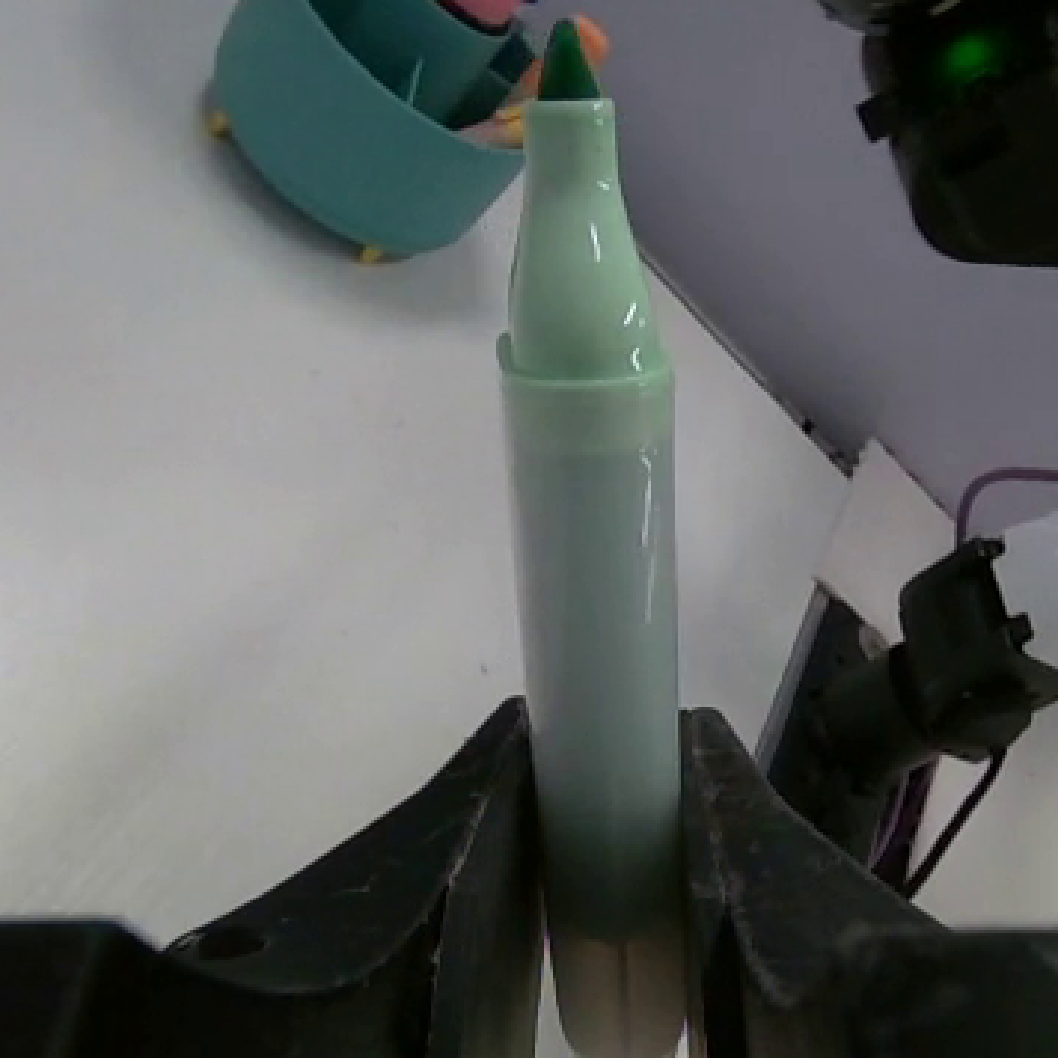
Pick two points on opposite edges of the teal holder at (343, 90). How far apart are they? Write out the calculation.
Actual size: about 11.2 cm
Opposite edges: (271, 182), (442, 4)
Size in the image = sqrt((442 - 271)^2 + (182 - 4)^2) = 247 px
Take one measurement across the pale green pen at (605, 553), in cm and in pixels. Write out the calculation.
Actual size: about 1.4 cm
Opposite edges: (515, 560), (672, 548)
Size in the image = sqrt((672 - 515)^2 + (560 - 548)^2) = 157 px
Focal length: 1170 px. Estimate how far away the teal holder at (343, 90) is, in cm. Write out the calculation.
Distance from the camera = focal length * actual size / size in the image = 1170 * 11.2 / 247 = 53.1 cm
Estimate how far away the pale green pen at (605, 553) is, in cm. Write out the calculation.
Distance from the camera = focal length * actual size / size in the image = 1170 * 1.4 / 157 = 10.4 cm
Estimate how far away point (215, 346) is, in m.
0.49
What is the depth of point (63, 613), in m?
0.39
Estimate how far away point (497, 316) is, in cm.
63.4
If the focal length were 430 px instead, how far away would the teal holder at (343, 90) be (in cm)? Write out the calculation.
Distance from the camera = focal length * actual size / size in the image = 430 * 11.2 / 247 = 19.5 cm
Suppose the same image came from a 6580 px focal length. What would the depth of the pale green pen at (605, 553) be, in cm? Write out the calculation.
Distance from the camera = focal length * actual size / size in the image = 6580 * 1.4 / 157 = 58.7 cm
